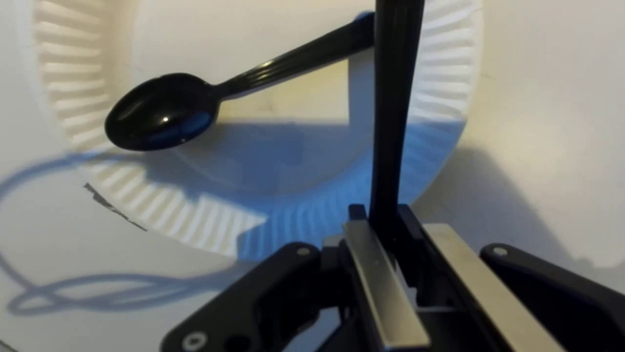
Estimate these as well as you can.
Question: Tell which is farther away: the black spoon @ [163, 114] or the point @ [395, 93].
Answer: black spoon

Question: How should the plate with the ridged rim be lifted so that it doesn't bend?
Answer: Support it from underneath or hold it gently on opposite sides, keeping it level.

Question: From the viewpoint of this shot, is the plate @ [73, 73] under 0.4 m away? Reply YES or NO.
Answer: YES

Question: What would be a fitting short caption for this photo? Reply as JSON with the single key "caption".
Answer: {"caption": "A gripper holds a dark handle above a white plate with a black spoon on it"}

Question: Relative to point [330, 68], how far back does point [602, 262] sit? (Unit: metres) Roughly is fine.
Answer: 0.07

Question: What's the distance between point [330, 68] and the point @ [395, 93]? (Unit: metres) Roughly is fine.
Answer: 0.09

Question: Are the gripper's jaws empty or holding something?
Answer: Holding something

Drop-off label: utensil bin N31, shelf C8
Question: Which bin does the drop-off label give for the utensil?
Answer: The label gives bin N31.

